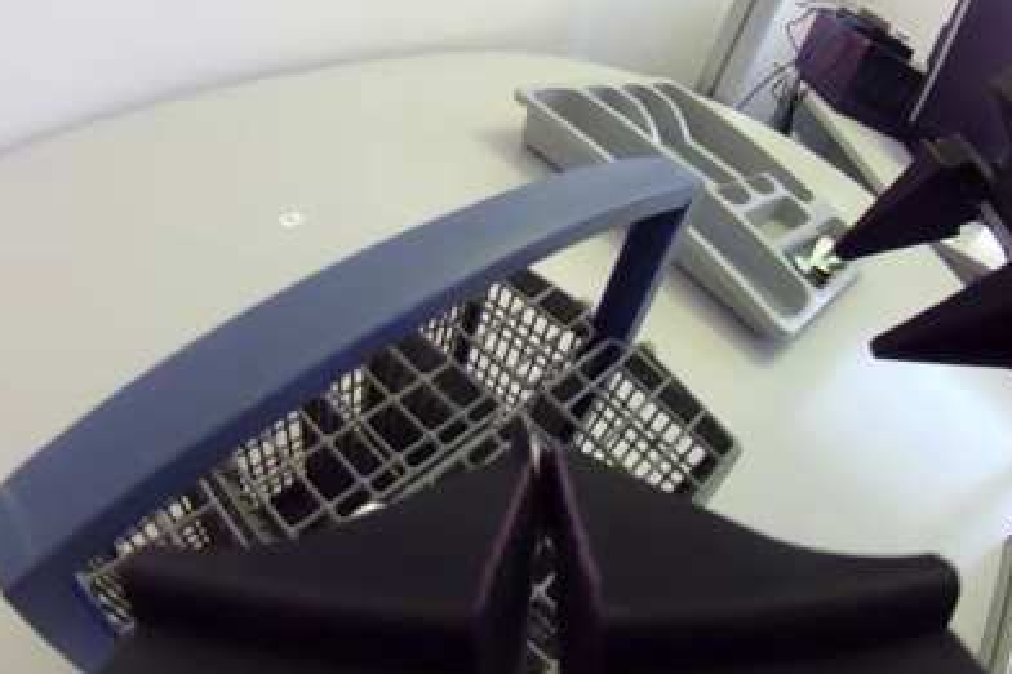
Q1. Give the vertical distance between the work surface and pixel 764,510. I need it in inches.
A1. approx. 0.0in

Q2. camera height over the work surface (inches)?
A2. approx. 11.2in

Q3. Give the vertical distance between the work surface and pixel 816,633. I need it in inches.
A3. approx. 9.7in

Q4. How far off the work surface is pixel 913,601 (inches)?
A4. approx. 9.8in

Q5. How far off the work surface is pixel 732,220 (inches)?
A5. approx. 1.6in

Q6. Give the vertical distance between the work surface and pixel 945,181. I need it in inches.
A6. approx. 8.8in

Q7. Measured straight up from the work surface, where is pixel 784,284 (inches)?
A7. approx. 0.9in

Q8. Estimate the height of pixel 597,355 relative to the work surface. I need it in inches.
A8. approx. 5.1in

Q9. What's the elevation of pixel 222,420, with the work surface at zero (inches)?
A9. approx. 8.5in

